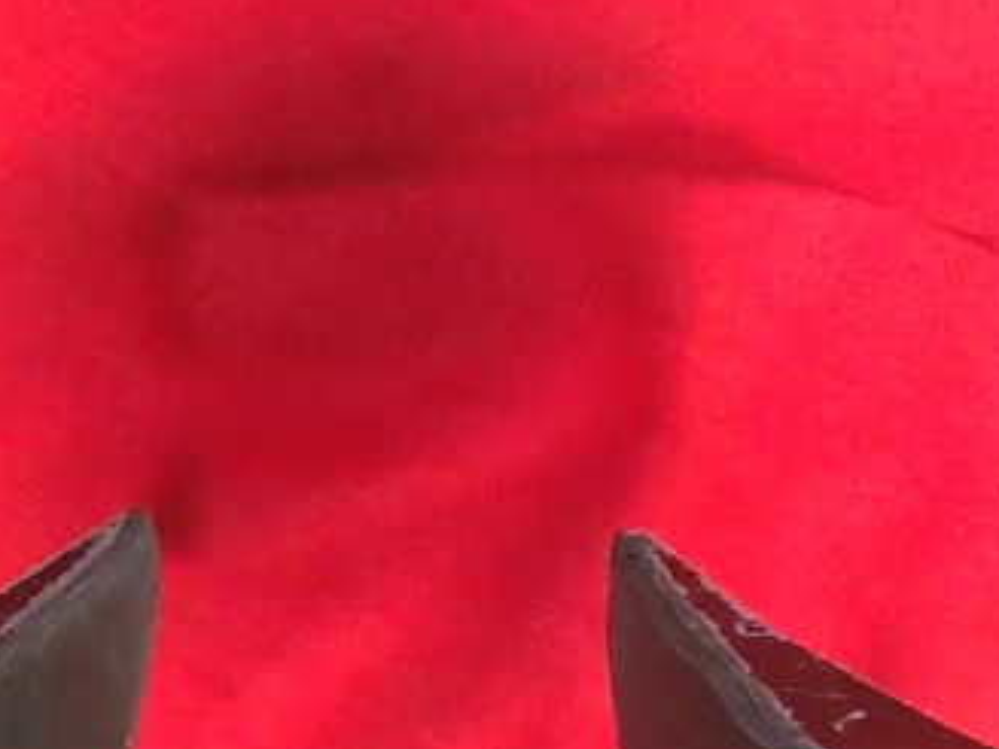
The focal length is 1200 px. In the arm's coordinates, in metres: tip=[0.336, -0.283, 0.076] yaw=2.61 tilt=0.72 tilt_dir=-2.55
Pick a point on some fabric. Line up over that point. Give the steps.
Fabric: pixel (421, 132)
Going straight down, the gripper lands at: (279, 443)
Error right in the image ≈ 0.023 m
Error up in the image ≈ 0.050 m
Image right, in the arm's axes = (cos(yaw), sin(yaw)) = (cos(2.61), sin(2.61)) = (-0.862, 0.507)
Image up, in the arm's axes = (-sin(yaw), cos(yaw)) = (-0.507, -0.862)
Move = error right × image right + error up × image up = 0.023 × (-0.862, 0.507) + 0.050 × (-0.507, -0.862) = (-0.045, -0.031) m
New position = tip + move = (0.336, -0.283) + (-0.045, -0.031) = (0.291, -0.314) m
Distance to move = √((-0.045)² + (-0.031)²) = 0.055 m
Already lined up (within 0.02 m)? 0.055 ≥ 0.02, so no
